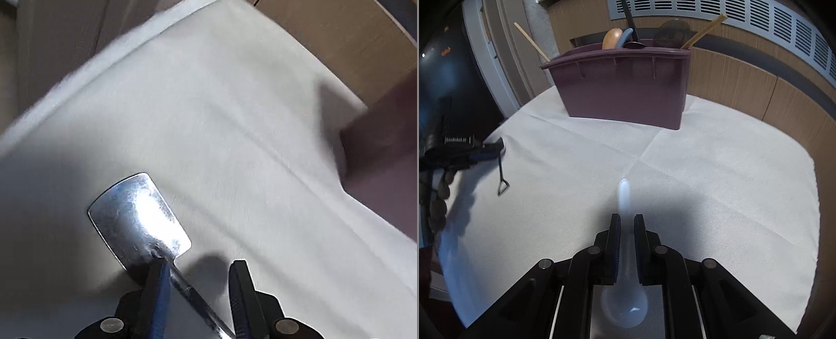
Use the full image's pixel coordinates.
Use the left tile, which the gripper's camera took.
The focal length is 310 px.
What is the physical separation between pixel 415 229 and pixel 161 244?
21.9 cm

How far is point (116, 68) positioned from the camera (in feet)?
0.501

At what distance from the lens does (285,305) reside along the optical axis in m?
0.144

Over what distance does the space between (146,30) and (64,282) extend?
0.510 ft

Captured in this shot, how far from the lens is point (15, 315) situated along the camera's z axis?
3.32 inches

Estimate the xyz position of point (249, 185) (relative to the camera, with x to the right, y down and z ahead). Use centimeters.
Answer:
(2.2, 0.9, 16.6)

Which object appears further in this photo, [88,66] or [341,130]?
[341,130]

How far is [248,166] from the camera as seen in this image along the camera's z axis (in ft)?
0.563

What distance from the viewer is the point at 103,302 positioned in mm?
104

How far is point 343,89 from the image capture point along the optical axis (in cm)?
29.5

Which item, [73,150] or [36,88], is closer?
[73,150]

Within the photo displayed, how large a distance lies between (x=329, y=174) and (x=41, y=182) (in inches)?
7.26

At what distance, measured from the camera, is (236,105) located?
0.189m

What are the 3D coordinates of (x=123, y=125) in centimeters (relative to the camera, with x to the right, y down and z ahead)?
(-4.0, -2.1, 14.2)

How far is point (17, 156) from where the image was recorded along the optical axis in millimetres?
109

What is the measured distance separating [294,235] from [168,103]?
10.2 cm

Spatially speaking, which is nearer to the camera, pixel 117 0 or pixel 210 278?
pixel 210 278
